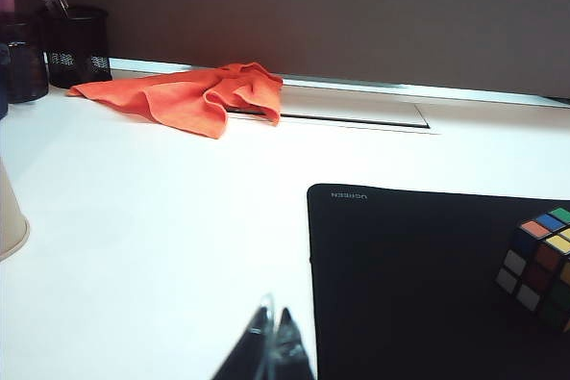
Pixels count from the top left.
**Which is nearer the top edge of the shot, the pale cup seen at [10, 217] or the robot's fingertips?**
the pale cup seen at [10, 217]

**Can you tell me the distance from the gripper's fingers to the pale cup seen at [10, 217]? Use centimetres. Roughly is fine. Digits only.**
30

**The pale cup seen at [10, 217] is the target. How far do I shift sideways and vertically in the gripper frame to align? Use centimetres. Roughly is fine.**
21 left, then 11 down

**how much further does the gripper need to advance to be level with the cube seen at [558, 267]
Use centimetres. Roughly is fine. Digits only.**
16

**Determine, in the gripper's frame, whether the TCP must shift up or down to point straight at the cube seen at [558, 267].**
down

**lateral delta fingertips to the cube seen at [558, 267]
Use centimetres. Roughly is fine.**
17 right

